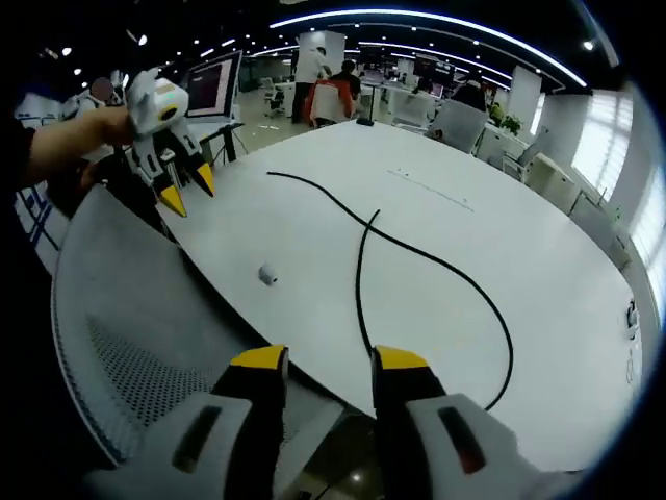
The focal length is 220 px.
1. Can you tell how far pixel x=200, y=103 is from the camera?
53.2 centimetres
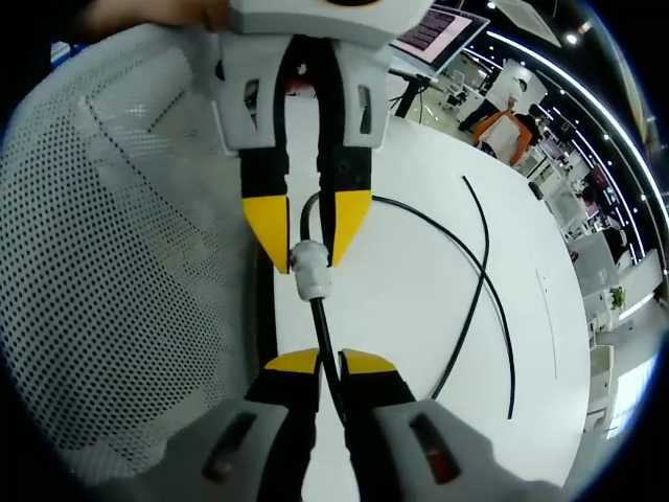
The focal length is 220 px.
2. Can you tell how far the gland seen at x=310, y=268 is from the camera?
10.9 centimetres
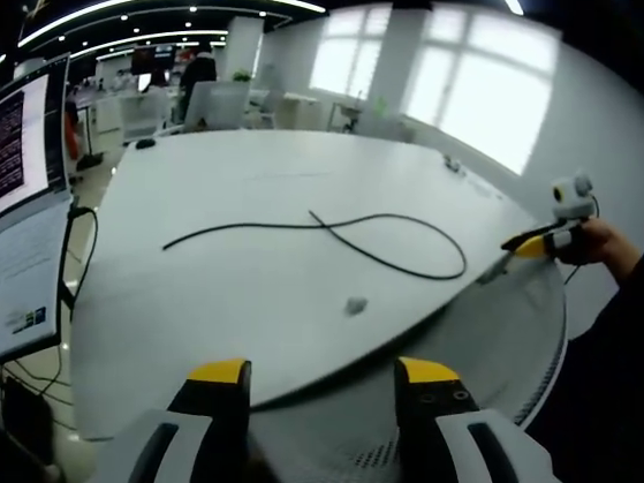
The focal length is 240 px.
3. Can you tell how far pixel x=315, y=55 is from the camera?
361.5 centimetres
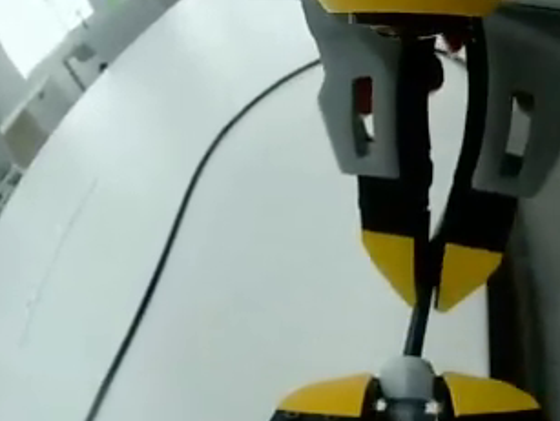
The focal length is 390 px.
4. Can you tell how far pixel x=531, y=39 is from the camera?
7.3 centimetres
